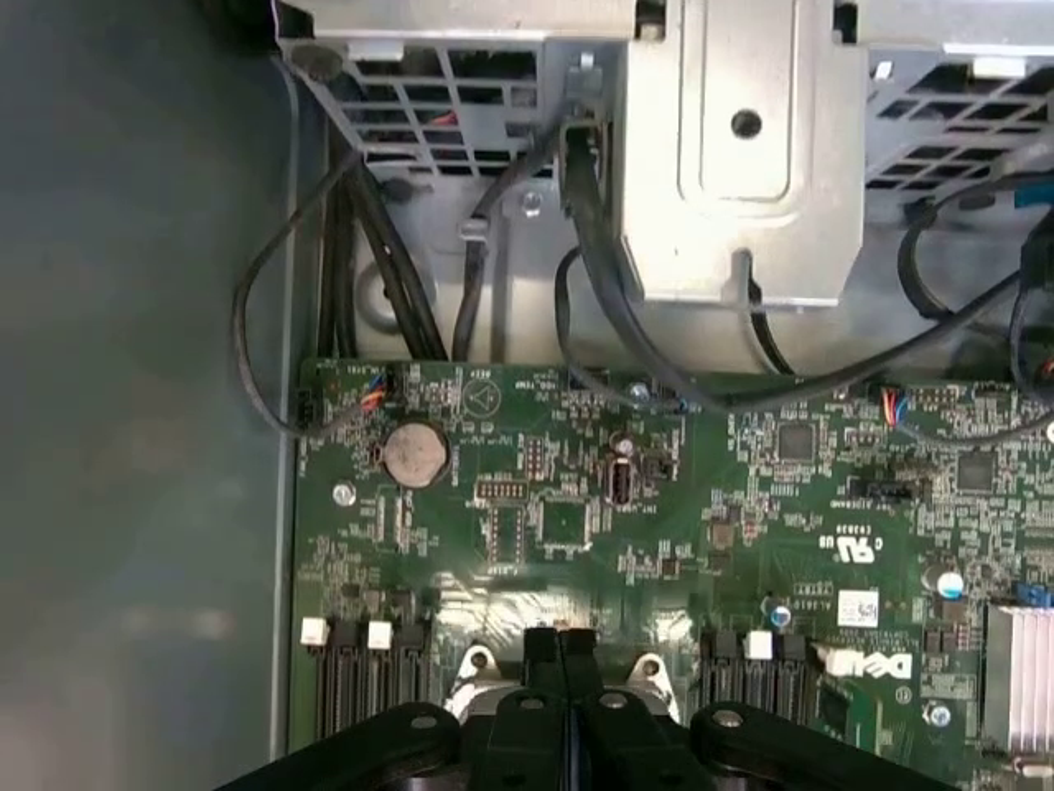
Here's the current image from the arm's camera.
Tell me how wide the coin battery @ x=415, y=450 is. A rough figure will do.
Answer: roughly 2 cm
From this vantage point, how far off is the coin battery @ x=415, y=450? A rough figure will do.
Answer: 21 cm or so.
